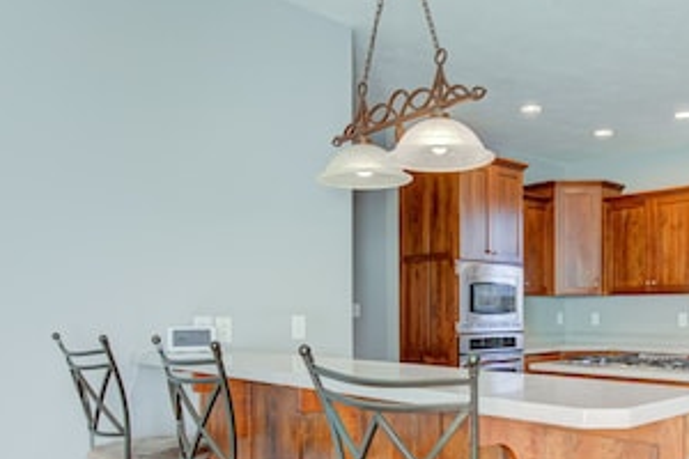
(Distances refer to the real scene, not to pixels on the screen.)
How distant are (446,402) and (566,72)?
336cm

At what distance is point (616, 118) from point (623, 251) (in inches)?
53.6

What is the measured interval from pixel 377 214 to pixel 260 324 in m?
2.18

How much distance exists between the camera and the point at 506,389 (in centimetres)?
148

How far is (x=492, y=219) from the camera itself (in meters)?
5.11

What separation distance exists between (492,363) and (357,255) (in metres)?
1.38

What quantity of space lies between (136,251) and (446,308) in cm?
257

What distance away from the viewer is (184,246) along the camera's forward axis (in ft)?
10.0

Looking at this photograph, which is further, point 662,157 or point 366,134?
point 662,157

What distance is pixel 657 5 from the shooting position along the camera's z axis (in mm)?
3224

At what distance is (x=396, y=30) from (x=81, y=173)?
180 centimetres

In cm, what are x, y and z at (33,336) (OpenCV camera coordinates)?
(-115, 43, 270)

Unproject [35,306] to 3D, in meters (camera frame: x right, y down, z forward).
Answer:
(-1.14, 0.31, 2.72)

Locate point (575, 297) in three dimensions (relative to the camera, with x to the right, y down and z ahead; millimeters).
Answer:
(2395, 694, 6444)

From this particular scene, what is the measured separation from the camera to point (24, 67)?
282cm

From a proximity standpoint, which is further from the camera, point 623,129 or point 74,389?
point 623,129

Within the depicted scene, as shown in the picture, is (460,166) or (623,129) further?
(623,129)

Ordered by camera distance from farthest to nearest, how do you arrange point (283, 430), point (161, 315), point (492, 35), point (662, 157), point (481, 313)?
point (662, 157), point (481, 313), point (492, 35), point (161, 315), point (283, 430)

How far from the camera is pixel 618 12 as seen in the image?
333 cm

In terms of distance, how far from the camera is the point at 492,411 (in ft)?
4.35

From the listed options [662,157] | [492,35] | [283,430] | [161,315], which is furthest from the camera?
[662,157]

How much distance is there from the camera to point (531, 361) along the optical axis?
552 centimetres

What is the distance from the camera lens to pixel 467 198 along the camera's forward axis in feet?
16.3
